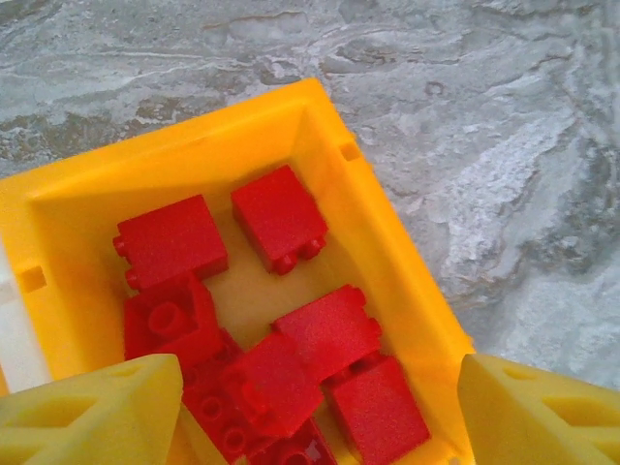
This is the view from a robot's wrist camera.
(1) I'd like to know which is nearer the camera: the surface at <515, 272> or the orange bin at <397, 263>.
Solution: orange bin at <397, 263>
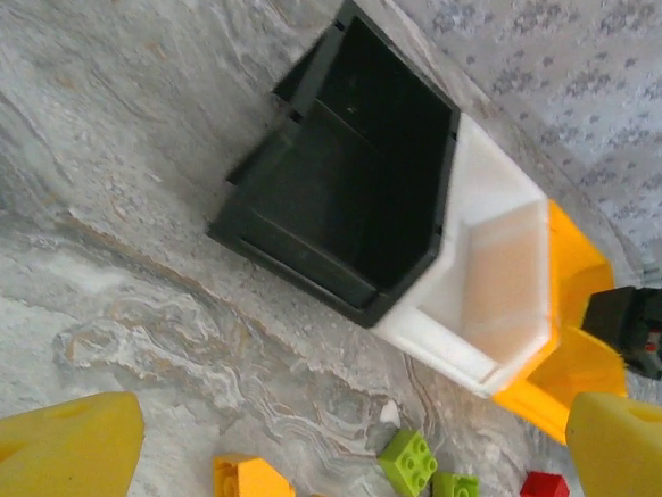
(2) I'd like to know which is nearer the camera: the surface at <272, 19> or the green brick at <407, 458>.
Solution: green brick at <407, 458>
